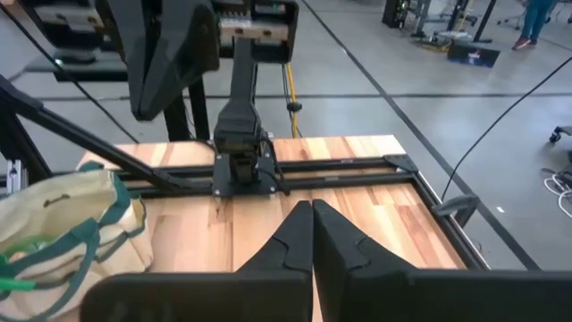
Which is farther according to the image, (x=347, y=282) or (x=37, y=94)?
(x=37, y=94)

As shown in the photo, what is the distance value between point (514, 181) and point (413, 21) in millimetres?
3737

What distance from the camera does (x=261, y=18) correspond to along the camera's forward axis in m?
0.209

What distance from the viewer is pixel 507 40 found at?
4.474 meters

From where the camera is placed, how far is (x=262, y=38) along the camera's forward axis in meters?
0.217

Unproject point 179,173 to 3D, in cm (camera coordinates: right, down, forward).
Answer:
(-21.5, 2.0, 59.7)

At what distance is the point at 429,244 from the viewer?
1.687ft

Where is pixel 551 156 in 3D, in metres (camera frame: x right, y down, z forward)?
(2.115, -0.057, 2.261)

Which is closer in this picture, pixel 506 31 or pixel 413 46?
pixel 413 46

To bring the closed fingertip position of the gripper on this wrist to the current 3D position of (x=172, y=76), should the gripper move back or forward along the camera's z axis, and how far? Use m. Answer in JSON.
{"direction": "forward", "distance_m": 0.071}

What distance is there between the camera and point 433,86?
318.2 cm

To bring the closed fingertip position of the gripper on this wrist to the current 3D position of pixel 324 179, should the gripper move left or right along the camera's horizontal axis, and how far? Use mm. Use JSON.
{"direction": "right", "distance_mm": 77}

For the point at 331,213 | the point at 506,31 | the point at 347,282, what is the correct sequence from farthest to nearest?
the point at 506,31 > the point at 331,213 > the point at 347,282

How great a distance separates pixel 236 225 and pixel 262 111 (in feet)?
6.961

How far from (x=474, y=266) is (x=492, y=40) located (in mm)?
5243

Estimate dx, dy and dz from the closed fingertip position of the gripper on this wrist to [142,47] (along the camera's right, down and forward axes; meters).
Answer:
(-0.095, -0.088, 0.064)

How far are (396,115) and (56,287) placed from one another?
271.3 centimetres

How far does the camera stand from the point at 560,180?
203.3 centimetres

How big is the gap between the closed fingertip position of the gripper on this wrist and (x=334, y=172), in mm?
541

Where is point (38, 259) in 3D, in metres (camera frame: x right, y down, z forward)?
(-0.262, 0.103, 0.308)

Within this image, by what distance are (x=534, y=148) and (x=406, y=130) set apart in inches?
40.02

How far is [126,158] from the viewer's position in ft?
1.636

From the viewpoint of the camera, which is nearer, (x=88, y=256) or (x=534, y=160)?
(x=88, y=256)

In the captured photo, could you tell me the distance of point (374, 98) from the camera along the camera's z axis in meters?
2.873

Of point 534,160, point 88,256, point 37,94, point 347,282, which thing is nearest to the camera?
point 347,282

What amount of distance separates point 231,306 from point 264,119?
246.1 centimetres

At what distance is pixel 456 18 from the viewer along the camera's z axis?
13.840 feet
